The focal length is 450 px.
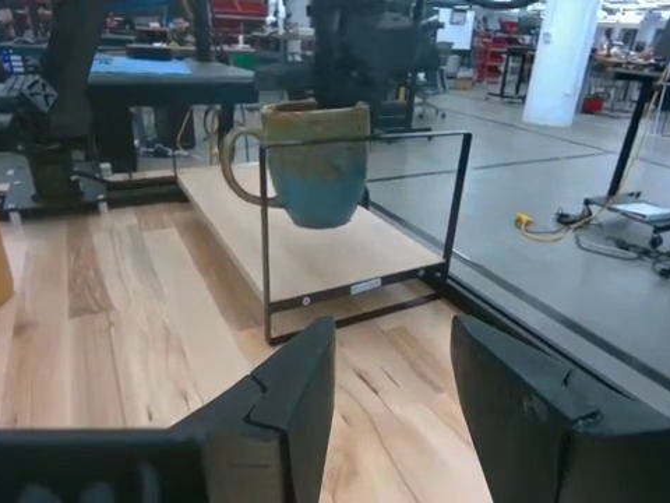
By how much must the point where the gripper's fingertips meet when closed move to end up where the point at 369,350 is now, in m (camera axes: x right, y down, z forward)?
(0.017, 0.071, 0.305)

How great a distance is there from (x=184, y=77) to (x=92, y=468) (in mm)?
1139

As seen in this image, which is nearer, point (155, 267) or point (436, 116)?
point (155, 267)

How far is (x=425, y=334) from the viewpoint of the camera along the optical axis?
43.9 centimetres

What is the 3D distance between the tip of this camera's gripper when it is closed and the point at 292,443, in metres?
0.051

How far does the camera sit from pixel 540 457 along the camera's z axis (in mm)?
65

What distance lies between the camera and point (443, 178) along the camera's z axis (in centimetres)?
389.6

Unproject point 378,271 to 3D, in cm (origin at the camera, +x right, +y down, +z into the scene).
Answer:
(4.5, 2.0, 45.6)

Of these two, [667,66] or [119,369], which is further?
[667,66]

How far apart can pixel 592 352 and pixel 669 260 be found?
1.283 meters

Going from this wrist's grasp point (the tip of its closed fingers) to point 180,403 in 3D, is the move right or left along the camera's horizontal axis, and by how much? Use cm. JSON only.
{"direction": "left", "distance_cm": 13.1}

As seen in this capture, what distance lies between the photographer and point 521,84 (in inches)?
231.98

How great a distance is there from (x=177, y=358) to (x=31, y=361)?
0.118 m

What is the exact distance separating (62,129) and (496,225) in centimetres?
285.9

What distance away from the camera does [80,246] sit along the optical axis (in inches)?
22.68

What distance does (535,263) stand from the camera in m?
2.580

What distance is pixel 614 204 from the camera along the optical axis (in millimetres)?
3175

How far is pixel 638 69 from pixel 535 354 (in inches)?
133.37

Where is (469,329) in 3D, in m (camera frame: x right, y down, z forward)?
(0.028, 0.016, 0.094)

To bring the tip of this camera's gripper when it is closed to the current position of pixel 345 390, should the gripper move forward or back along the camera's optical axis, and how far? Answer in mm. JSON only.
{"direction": "forward", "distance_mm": 257}

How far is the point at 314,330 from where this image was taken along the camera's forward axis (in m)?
0.096

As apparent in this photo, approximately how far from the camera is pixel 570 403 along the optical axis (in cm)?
6.2

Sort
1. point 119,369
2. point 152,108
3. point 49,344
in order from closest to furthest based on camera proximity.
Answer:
point 119,369 < point 49,344 < point 152,108

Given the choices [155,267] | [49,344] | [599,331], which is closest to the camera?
[49,344]

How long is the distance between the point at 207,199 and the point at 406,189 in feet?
10.208

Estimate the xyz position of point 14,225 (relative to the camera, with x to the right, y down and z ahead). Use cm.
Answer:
(-43.3, -3.5, 62.3)
